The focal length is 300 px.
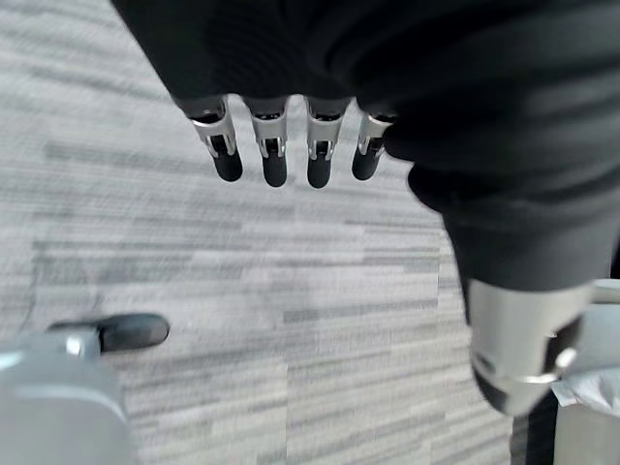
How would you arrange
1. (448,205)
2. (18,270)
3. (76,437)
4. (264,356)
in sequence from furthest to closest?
1. (264,356)
2. (18,270)
3. (76,437)
4. (448,205)

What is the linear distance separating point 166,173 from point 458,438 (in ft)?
3.412

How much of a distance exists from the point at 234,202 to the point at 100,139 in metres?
0.237

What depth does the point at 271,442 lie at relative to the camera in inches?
25.64

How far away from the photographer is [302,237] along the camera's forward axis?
655 mm

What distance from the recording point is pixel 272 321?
0.639 metres

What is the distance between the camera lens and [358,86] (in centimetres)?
6.4

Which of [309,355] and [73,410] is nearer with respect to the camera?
[73,410]

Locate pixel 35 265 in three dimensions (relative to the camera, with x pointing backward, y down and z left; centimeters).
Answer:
(-47.9, 2.7, 44.6)

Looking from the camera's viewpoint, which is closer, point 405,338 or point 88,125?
point 88,125

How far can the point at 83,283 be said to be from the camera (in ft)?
1.656

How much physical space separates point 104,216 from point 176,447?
1.462 feet

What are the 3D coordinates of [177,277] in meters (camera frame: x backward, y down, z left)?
(-0.560, 0.053, 0.257)

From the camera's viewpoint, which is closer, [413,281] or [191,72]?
[191,72]

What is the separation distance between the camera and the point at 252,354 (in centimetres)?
62.5

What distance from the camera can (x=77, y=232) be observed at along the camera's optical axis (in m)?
0.499

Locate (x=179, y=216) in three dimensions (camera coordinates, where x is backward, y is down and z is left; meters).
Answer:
(-0.557, -0.060, 0.251)

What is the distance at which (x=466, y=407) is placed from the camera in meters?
0.902

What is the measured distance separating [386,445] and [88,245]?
0.805 m

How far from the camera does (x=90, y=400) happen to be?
9.89 inches

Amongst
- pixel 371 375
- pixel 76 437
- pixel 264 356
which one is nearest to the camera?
pixel 76 437

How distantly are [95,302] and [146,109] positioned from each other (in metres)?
0.343

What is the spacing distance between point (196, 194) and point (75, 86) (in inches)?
9.65
